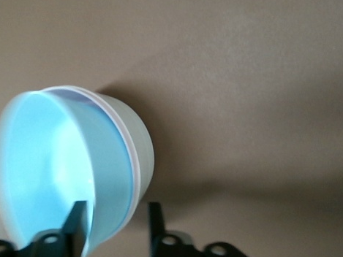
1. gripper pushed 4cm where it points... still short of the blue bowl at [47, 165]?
Yes.
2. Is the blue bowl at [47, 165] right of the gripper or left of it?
Left.
